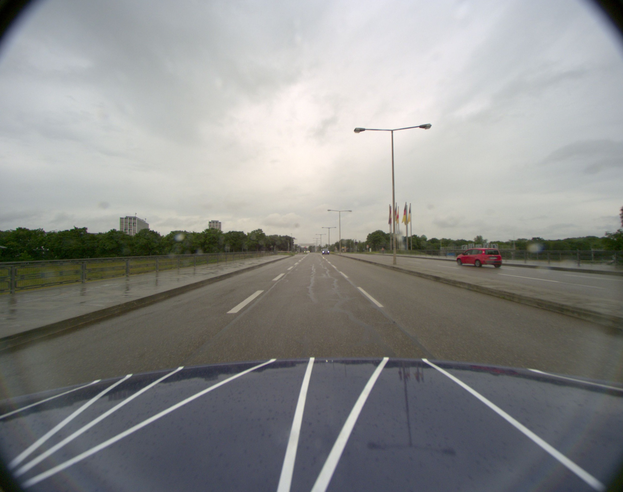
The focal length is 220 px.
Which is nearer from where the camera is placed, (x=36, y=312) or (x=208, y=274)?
(x=36, y=312)

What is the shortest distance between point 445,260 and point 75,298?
1324 inches

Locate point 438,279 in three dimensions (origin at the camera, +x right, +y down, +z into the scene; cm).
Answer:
(538, 133, 938)

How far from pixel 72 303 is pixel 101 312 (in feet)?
6.34

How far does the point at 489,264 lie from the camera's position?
16.0 m

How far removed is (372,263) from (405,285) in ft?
34.2

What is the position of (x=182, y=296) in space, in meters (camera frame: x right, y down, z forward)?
(-5.16, 1.91, 8.69)

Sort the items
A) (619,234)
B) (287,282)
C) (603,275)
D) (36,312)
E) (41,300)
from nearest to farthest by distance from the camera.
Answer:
(36,312) → (41,300) → (287,282) → (603,275) → (619,234)

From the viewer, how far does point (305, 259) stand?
1327 inches

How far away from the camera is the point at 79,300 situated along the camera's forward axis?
23.1 feet

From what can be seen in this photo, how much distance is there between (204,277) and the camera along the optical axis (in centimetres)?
1259

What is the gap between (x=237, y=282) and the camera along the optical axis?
38.7 feet

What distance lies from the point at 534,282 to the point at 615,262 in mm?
13182

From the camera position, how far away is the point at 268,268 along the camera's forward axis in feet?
65.3

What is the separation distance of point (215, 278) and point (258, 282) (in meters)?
2.60

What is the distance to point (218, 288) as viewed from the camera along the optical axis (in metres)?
10.2

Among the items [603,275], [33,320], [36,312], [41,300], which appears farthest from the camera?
[603,275]

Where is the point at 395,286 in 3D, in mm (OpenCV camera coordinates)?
(3537, 1613, 9325)

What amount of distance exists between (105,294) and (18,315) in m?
2.54

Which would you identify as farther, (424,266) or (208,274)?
(424,266)

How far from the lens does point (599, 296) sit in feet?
23.0

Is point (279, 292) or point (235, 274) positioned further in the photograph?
point (235, 274)

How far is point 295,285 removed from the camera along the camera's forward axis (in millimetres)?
10297
